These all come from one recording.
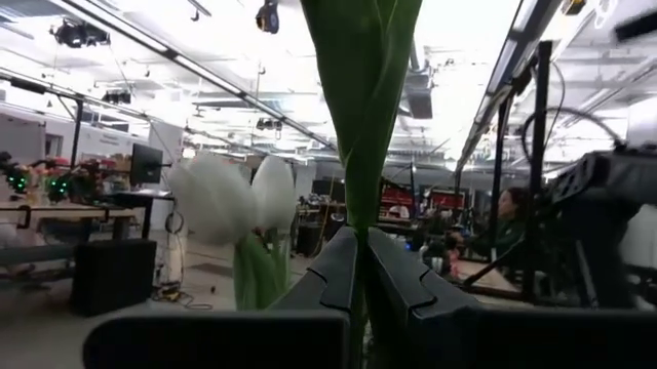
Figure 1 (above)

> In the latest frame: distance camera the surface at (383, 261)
around 0.08 m
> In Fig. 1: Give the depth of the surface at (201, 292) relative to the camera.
around 3.47 m
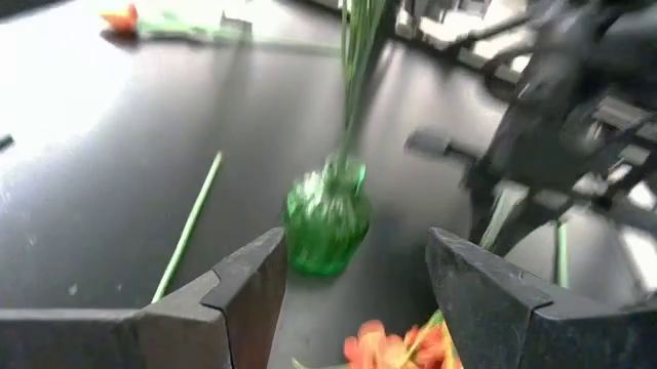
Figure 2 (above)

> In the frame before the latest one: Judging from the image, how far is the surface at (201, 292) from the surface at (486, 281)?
around 2.96 m
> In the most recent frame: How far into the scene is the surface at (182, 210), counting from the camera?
around 0.25 m
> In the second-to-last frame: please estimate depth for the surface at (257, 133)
around 5.51 m
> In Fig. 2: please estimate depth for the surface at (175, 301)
around 0.06 m
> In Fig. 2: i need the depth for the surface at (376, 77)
around 0.49 m
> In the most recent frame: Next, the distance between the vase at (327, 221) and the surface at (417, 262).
around 0.10 m
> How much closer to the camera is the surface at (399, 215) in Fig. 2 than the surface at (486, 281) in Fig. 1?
1.10 m
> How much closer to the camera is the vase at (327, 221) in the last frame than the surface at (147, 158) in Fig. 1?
3.45 m
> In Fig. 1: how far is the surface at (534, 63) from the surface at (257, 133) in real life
around 4.61 m
